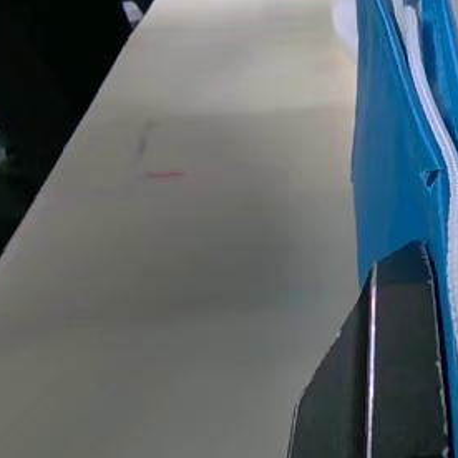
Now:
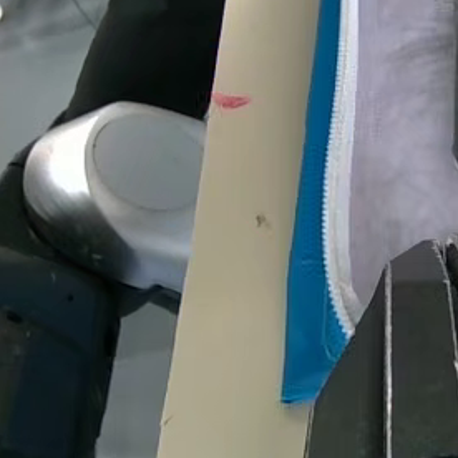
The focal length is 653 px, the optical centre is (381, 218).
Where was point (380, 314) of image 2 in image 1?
on the gripper
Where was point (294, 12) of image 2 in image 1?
[7, 345]
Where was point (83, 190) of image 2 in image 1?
out of view
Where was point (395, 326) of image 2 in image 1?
on the gripper
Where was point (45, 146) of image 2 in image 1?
out of view
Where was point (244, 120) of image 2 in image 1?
out of view
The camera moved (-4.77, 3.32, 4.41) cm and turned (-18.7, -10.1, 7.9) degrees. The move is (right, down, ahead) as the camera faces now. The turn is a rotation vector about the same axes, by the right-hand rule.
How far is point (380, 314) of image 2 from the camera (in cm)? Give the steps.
Same point in image 1: it moves with the camera, so can't triangulate
Depth by eye: about 7.5 cm
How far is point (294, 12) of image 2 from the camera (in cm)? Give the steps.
Same point in image 1: (7, 345)
Lens distortion: too large to triangulate
Depth by eye: about 15.0 cm
